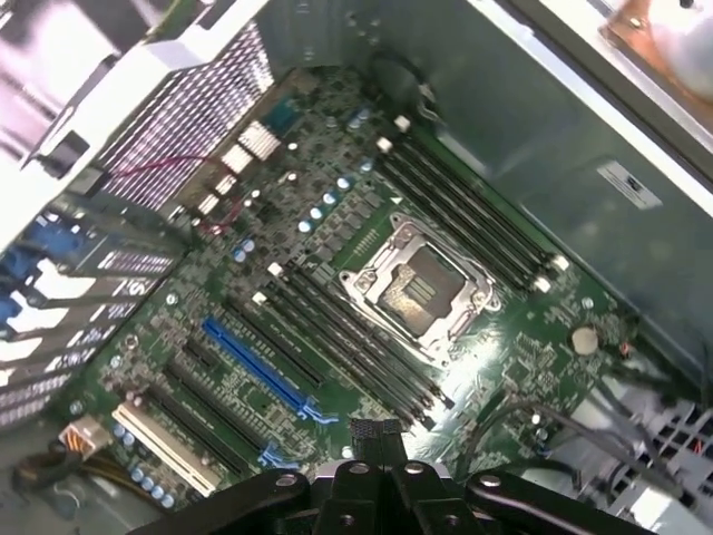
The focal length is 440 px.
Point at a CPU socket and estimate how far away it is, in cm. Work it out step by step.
Pixel: (417, 289)
Opposite edges: (378, 251), (466, 329)
Size in the image = sqrt((466 - 378)^2 + (329 - 251)^2) = 118 px
Actual size: about 8.4 cm
Distance = focal length * actual size / size in the image = 440 * 8.4 / 118 = 31.3 cm
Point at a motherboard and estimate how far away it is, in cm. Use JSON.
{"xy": [358, 279], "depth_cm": 31.0}
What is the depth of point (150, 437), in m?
0.293
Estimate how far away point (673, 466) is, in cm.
29.8
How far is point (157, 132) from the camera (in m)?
0.214
